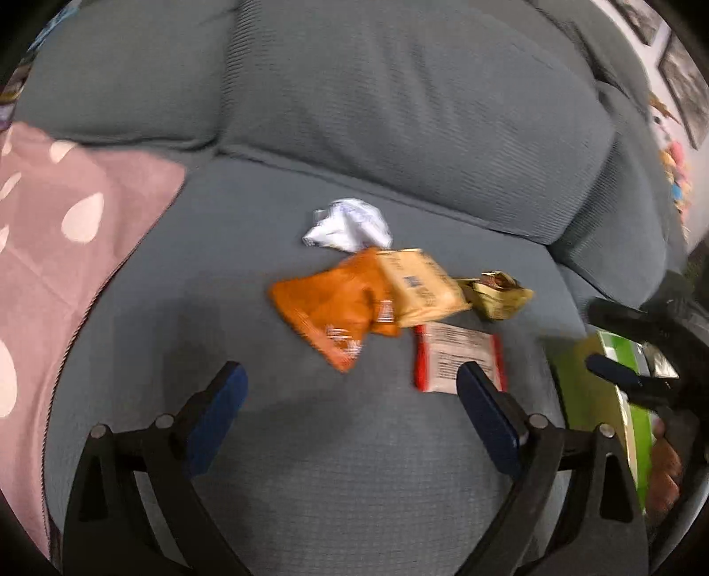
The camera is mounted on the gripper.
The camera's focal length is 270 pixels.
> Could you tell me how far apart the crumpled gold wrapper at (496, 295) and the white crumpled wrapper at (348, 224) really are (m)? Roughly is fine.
0.17
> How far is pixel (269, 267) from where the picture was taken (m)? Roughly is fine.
0.24
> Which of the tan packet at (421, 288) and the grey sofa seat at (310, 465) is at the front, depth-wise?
grey sofa seat
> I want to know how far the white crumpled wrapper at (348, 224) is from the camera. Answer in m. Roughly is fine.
0.25
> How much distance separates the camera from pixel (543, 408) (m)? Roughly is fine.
0.23
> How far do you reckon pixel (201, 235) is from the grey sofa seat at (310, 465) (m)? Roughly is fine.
0.23
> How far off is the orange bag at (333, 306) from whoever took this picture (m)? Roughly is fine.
0.19
